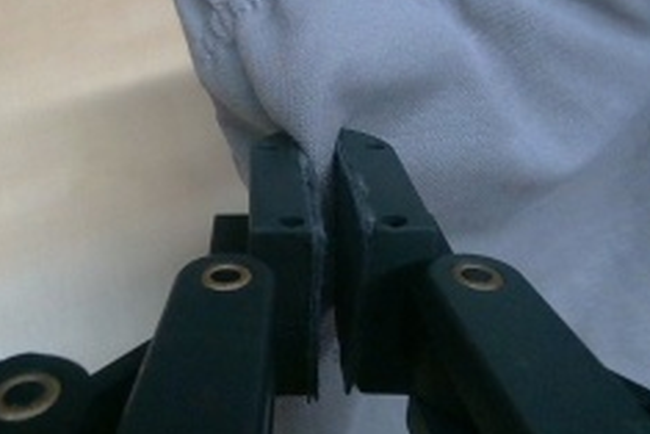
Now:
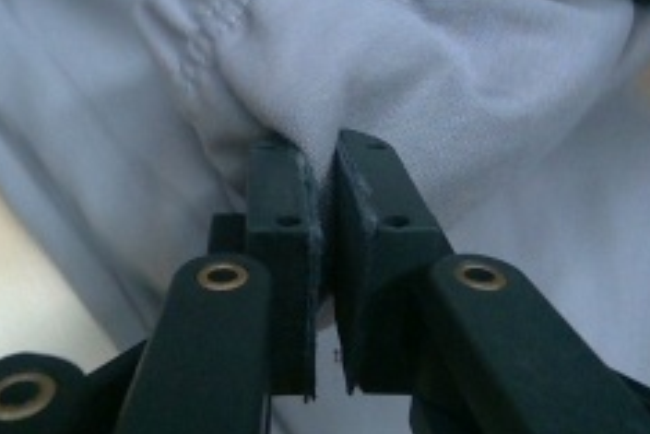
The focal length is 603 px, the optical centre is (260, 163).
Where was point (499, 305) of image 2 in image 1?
on the gripper
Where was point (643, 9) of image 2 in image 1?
moved
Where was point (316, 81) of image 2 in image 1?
moved
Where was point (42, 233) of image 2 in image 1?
out of view
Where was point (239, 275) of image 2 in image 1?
on the gripper
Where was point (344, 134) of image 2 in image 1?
moved
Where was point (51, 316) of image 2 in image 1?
out of view
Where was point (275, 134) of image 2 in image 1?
moved
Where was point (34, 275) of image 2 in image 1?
out of view
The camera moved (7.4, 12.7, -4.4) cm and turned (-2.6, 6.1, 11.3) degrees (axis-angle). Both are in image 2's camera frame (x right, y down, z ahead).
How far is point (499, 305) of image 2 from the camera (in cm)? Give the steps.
In image 1: it moves with the camera, so can't triangulate
Estimated depth: about 6.5 cm
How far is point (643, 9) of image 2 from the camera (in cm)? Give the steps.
In image 1: it moved, so can't triangulate
Estimated depth: about 14.7 cm
